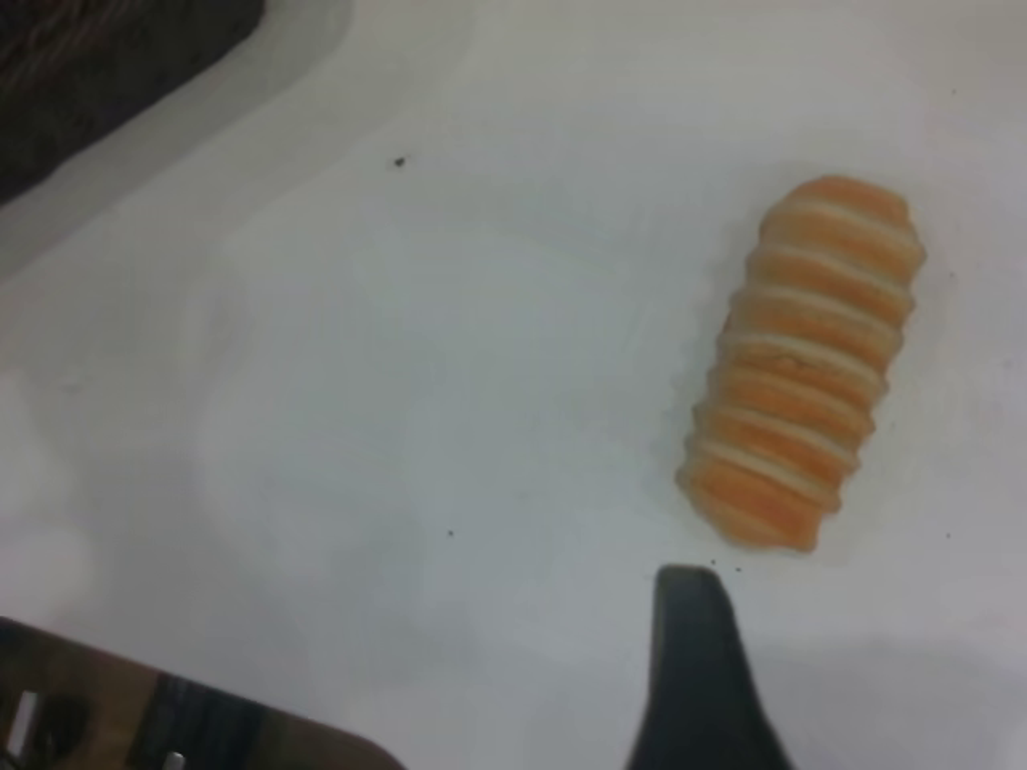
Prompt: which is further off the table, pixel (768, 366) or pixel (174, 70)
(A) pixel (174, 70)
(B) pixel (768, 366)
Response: B

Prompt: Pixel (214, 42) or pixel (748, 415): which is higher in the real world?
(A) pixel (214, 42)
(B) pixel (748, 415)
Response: B

